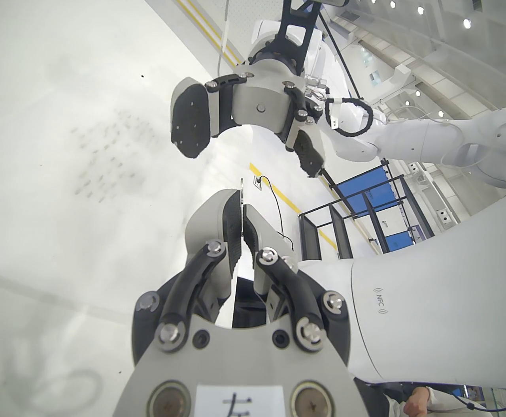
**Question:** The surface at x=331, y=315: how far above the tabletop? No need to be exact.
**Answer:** about 8 inches

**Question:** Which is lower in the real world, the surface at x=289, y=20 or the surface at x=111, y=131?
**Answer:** the surface at x=111, y=131

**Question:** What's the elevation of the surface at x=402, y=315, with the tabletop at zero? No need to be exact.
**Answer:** about 8 inches

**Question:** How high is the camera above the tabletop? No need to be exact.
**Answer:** about 9 inches

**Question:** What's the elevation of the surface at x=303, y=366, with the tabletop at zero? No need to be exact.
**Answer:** about 7 inches

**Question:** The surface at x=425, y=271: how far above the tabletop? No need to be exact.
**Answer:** about 10 inches

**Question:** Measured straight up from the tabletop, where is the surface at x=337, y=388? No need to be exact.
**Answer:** about 8 inches

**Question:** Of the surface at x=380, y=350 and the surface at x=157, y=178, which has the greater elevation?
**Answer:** the surface at x=380, y=350

